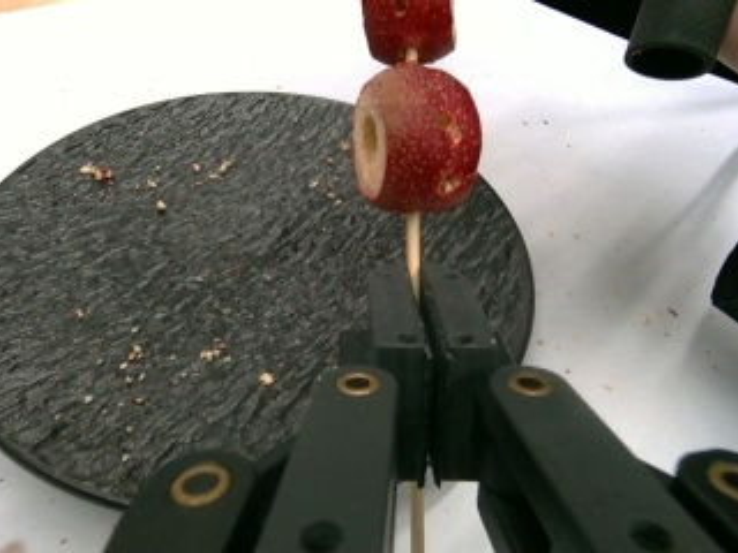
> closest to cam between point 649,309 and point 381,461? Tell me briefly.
Closer: point 381,461
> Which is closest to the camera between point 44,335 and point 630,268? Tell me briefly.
Looks like point 44,335.
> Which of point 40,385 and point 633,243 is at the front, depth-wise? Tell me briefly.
Point 40,385.
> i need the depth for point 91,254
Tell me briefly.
Depth: 18.5 cm.
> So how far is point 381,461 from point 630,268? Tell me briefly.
Just about 21.7 cm.
